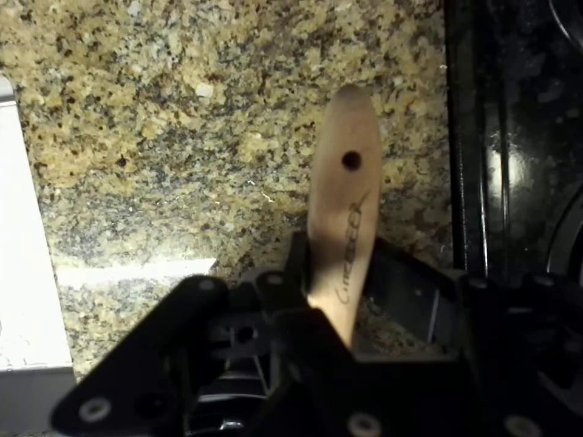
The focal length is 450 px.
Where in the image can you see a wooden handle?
[347,181]

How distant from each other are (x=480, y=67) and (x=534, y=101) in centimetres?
4.9

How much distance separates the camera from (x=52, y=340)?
24.07 inches

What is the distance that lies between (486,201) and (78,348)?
0.420 metres

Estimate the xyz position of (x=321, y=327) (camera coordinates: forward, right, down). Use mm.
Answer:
(100, 7, 24)

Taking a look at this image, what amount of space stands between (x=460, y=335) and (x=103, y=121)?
1.268 ft

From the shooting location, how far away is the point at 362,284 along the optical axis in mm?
157

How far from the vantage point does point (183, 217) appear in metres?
0.421

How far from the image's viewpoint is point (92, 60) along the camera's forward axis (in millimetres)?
393

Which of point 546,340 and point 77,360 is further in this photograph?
point 77,360

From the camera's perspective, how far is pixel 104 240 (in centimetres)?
42.8

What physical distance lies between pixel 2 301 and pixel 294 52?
0.536 m

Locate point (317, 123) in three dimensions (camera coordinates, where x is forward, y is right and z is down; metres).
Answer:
(0.401, 0.023, -0.085)

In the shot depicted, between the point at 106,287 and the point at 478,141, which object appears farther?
the point at 106,287

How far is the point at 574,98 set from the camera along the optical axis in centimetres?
35.8

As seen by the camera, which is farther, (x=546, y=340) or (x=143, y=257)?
(x=143, y=257)

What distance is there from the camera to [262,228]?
0.422 metres

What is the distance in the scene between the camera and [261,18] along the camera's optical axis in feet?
1.263
